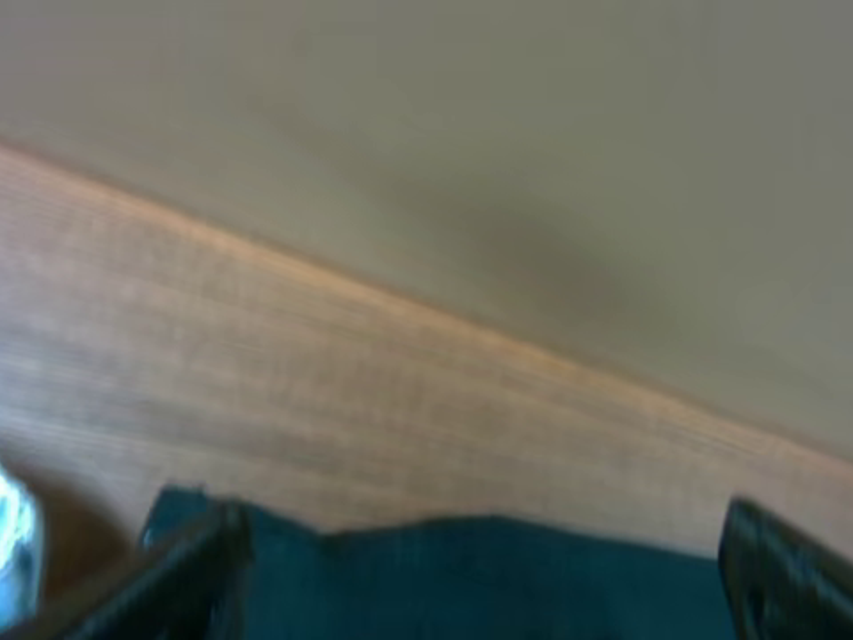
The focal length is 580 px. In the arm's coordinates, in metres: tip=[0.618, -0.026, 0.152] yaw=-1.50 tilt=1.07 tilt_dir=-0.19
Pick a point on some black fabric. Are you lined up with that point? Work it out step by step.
Black fabric: at (473, 578)
Spot straight below the gripper: (308, 607)
Offset right in the image ≈ 0.069 m
Offset up in the image ≈ 0.015 m
Image right, in the arm's axes = (cos(yaw), sin(yaw)) = (cos(-1.50), sin(-1.50)) = (0.071, -0.997)
Image up, in the arm's axes = (-sin(yaw), cos(yaw)) = (0.997, 0.071)
Move = offset right × image right + offset up × image up = 0.069 × (0.071, -0.997) + 0.015 × (0.997, 0.071) = (0.020, -0.068) m
Goal = tip + move = (0.618, -0.026) + (0.020, -0.068) = (0.638, -0.094) m
Distance to move = √(0.020² + (-0.068)²) = 0.071 m
Lined up (within 0.02 m)? 0.071 ≥ 0.02, so no
